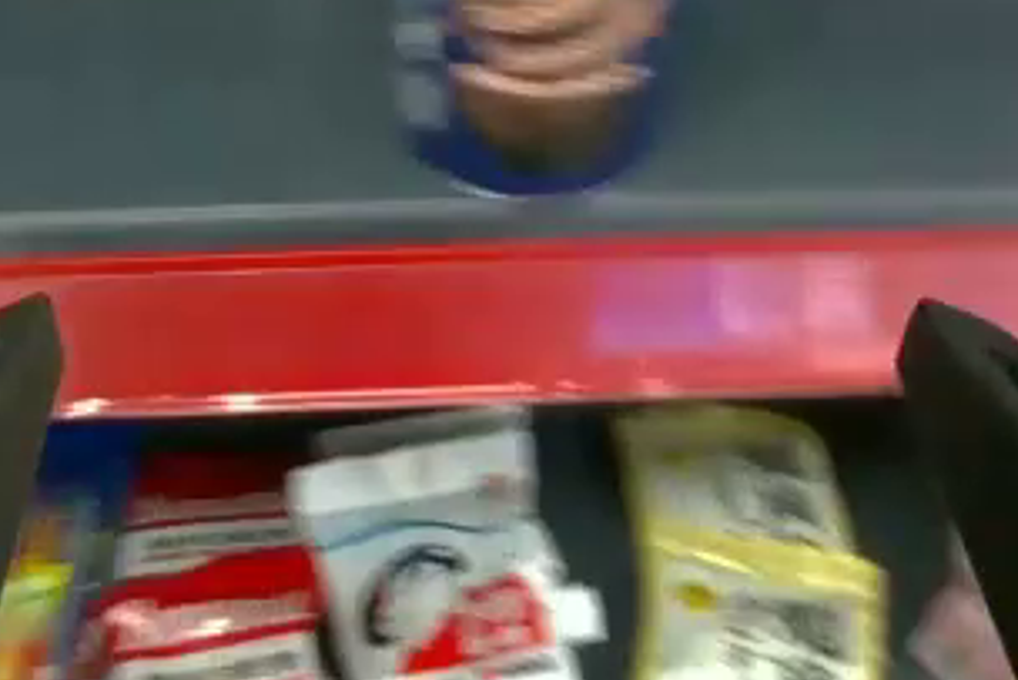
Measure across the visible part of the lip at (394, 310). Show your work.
Physical size ≈ 3.8 cm
Edges: (392, 248), (397, 402)
Size in the image = √((397 − 392)² + (402 − 248)²) = 154 px
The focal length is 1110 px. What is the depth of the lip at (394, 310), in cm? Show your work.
Distance = focal length × physical size / size in the image = 1110 × 3.8 / 154 = 27.4 cm
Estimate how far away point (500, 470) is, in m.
0.663
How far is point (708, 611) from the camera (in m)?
0.633
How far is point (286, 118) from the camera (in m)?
0.293
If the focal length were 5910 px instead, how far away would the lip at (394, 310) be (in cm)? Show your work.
Distance = focal length × physical size / size in the image = 5910 × 3.8 / 154 = 145.8 cm
